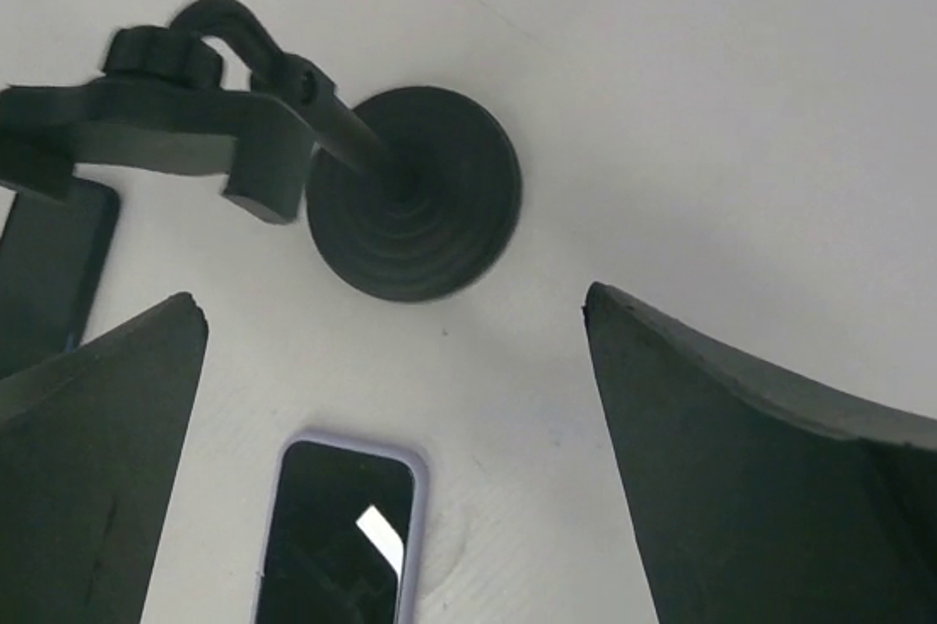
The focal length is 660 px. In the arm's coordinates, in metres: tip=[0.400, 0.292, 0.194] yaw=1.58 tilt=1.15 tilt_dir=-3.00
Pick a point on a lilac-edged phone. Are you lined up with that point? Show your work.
Lilac-edged phone: at (346, 531)
Spot straight below the gripper: (505, 351)
Error right in the image ≈ -0.078 m
Error up in the image ≈ -0.082 m
Image right, in the arm's axes = (cos(yaw), sin(yaw)) = (cos(1.58), sin(1.58)) = (-0.009, 1.000)
Image up, in the arm's axes = (-sin(yaw), cos(yaw)) = (-1.000, -0.009)
Move = error right × image right + error up × image up = -0.078 × (-0.009, 1.000) + (-0.082) × (-1.000, -0.009) = (0.083, -0.077) m
New position = tip + move = (0.400, 0.292) + (0.083, -0.077) = (0.483, 0.215) m
Distance to move = √(0.083² + (-0.077)²) = 0.113 m
Lined up (within 0.02 m)? 0.113 ≥ 0.02, so no
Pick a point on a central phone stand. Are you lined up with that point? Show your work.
Central phone stand: at (415, 192)
Spot straight below the gripper: (505, 351)
Error right in the image ≈ -0.038 m
Error up in the image ≈ 0.077 m
Image right, in the arm's axes = (cos(yaw), sin(yaw)) = (cos(1.58), sin(1.58)) = (-0.009, 1.000)
Image up, in the arm's axes = (-sin(yaw), cos(yaw)) = (-1.000, -0.009)
Move = error right × image right + error up × image up = -0.038 × (-0.009, 1.000) + 0.077 × (-1.000, -0.009) = (-0.077, -0.039) m
New position = tip + move = (0.400, 0.292) + (-0.077, -0.039) = (0.323, 0.253) m
Distance to move = √((-0.077)² + (-0.039)²) = 0.086 m
Lined up (within 0.02 m)? 0.086 ≥ 0.02, so no
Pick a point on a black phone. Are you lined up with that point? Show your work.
Black phone: at (33, 285)
Spot straight below the gripper: (505, 351)
Error right in the image ≈ -0.278 m
Error up in the image ≈ 0.044 m
Image right, in the arm's axes = (cos(yaw), sin(yaw)) = (cos(1.58), sin(1.58)) = (-0.009, 1.000)
Image up, in the arm's axes = (-sin(yaw), cos(yaw)) = (-1.000, -0.009)
Move = error right × image right + error up × image up = -0.278 × (-0.009, 1.000) + 0.044 × (-1.000, -0.009) = (-0.041, -0.278) m
New position = tip + move = (0.400, 0.292) + (-0.041, -0.278) = (0.359, 0.014) m
Distance to move = √((-0.041)² + (-0.278)²) = 0.281 m
Lined up (within 0.02 m)? 0.281 ≥ 0.02, so no
